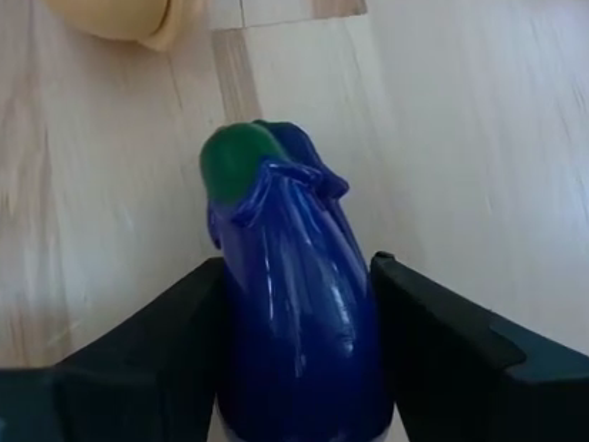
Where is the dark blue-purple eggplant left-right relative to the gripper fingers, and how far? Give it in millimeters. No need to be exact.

Left by 3mm.

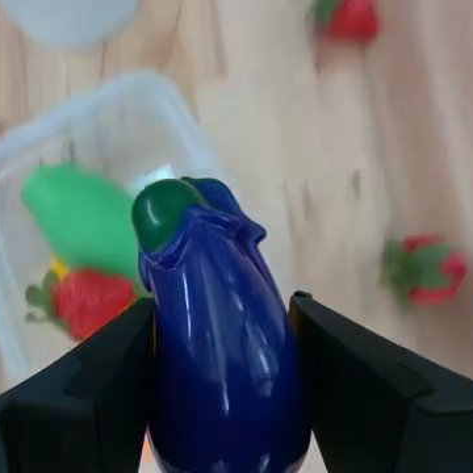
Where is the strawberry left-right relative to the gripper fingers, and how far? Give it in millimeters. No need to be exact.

Left by 50mm.

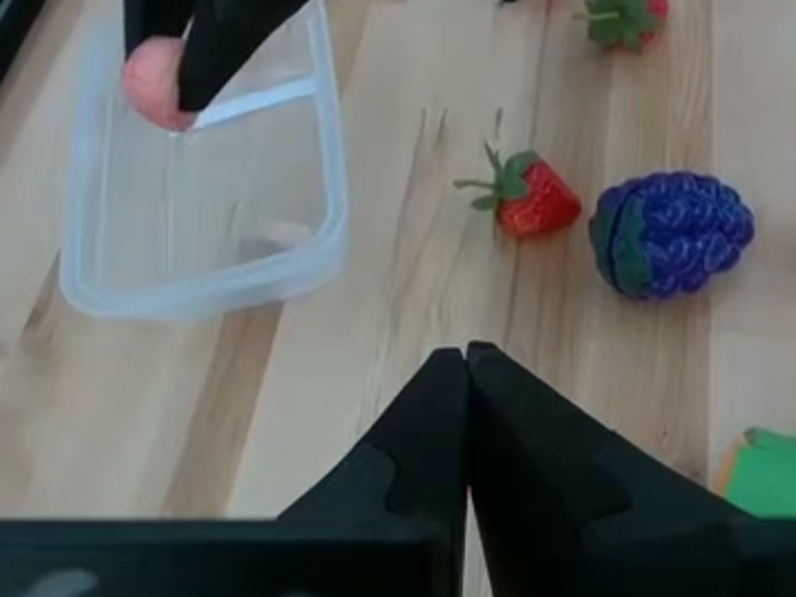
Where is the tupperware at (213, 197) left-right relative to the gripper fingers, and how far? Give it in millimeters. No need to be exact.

Left by 99mm.

